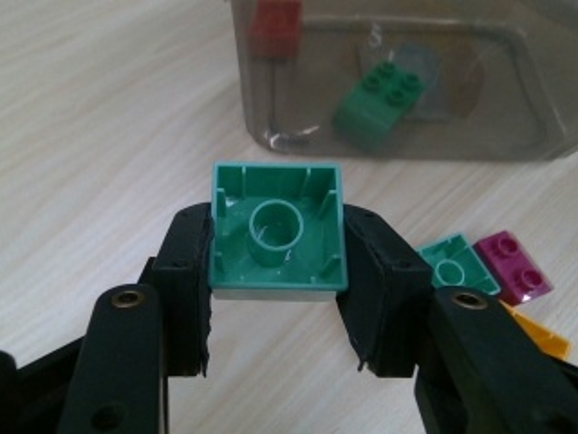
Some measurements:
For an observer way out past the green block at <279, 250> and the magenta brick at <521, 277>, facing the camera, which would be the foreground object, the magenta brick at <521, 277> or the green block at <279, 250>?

the magenta brick

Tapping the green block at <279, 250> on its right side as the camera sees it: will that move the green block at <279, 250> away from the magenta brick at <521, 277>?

yes

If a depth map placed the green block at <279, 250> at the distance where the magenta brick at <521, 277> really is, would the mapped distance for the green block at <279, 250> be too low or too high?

too high

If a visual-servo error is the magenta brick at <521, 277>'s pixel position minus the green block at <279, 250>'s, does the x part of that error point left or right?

right

